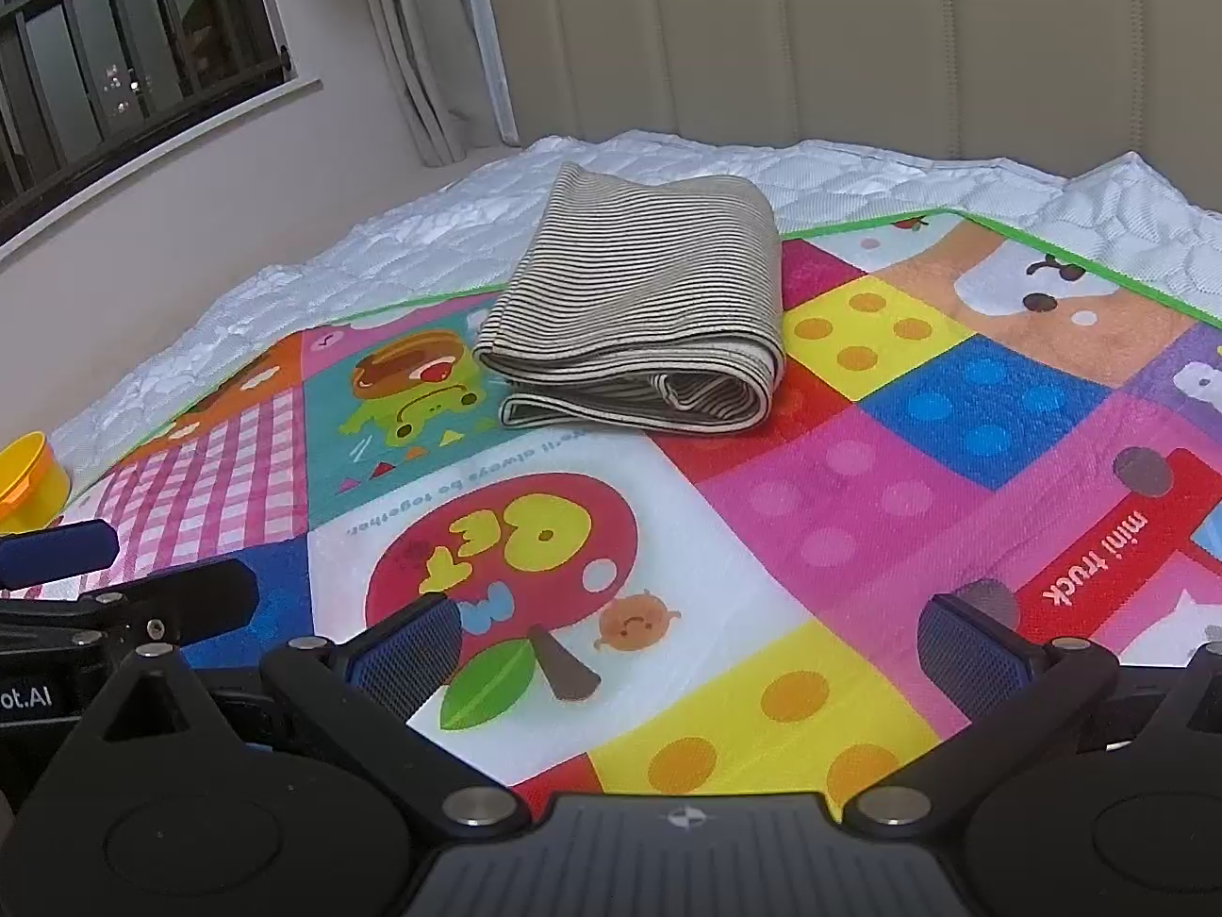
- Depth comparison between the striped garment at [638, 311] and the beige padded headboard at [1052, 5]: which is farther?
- The beige padded headboard.
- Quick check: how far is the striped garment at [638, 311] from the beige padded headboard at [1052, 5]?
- Approx. 539mm.
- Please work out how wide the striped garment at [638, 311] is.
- Approx. 132mm.
